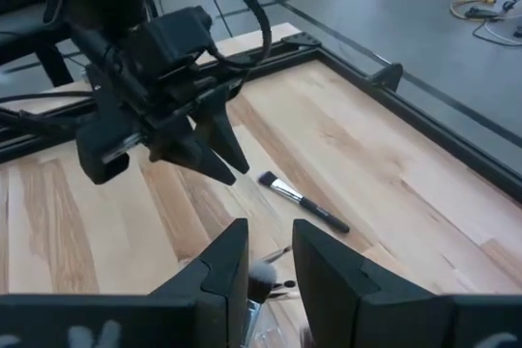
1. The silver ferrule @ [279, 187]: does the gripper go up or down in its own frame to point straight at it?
Down
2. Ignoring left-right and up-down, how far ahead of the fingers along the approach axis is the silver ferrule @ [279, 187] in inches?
10.8 inches
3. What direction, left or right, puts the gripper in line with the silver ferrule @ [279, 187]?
Right
